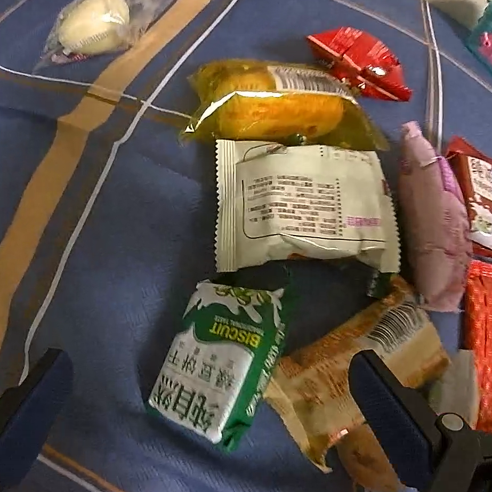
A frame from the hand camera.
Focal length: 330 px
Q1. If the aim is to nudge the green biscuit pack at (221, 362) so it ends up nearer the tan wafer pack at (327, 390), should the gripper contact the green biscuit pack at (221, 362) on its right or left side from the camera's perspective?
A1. Left.

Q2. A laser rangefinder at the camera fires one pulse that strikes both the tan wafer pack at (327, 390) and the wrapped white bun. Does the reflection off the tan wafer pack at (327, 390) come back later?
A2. No.

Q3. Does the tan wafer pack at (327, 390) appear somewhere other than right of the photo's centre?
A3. No.

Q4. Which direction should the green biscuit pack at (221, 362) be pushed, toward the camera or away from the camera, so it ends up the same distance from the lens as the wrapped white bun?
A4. Away from the camera.

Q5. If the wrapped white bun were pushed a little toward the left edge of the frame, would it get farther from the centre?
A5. Yes.

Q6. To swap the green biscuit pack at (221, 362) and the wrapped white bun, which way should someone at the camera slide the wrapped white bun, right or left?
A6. Right.

